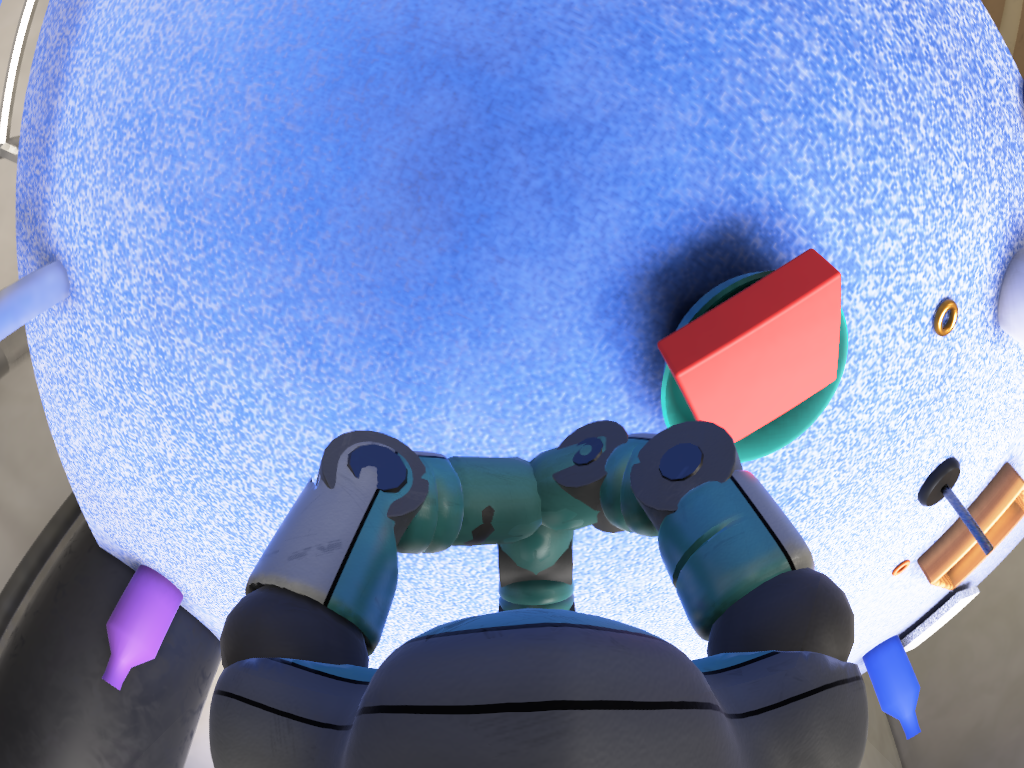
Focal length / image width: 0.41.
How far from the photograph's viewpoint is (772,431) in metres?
0.226

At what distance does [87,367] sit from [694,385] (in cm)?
46.8

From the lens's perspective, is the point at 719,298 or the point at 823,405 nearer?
the point at 719,298

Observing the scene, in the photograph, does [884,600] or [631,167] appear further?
[884,600]

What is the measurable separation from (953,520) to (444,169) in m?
0.786

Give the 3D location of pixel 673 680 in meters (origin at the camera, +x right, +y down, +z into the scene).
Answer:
(0.013, 0.024, 0.026)

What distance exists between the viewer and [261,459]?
281 mm

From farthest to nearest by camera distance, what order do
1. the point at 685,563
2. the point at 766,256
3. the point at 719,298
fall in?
the point at 766,256 > the point at 719,298 > the point at 685,563

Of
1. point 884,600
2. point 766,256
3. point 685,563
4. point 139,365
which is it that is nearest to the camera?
point 685,563

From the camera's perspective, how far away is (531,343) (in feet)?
0.745

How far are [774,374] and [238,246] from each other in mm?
292

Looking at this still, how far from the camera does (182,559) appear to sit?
38.9cm

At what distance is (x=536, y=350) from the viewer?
22.9cm

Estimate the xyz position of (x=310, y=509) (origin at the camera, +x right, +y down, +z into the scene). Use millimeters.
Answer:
(-36, 22, 66)

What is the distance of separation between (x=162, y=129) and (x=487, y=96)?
19.6 centimetres

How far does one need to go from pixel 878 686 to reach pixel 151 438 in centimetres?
149.4

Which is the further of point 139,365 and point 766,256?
point 139,365

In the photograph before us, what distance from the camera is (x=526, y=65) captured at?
0.152m

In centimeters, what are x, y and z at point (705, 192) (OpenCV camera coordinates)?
(9.7, -9.6, 18.0)

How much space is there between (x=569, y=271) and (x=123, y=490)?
1.726 feet

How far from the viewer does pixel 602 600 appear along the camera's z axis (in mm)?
371

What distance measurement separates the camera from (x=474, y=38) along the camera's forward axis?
0.145m

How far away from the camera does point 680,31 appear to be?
0.449ft
